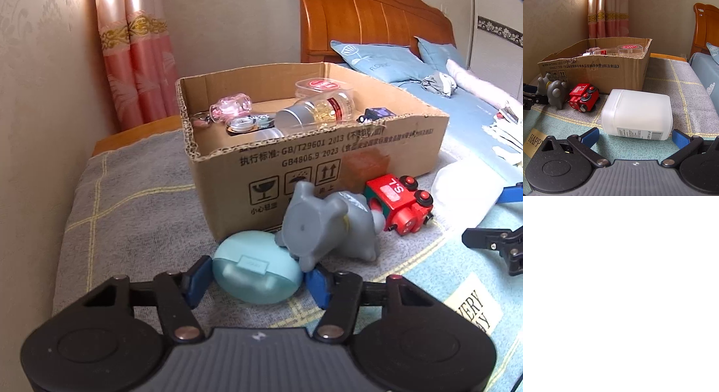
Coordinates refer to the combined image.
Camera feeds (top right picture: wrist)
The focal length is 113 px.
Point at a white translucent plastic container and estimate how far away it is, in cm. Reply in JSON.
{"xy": [638, 114], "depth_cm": 12.6}
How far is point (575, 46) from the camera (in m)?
0.306
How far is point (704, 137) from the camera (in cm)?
14.5
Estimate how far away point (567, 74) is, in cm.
18.9
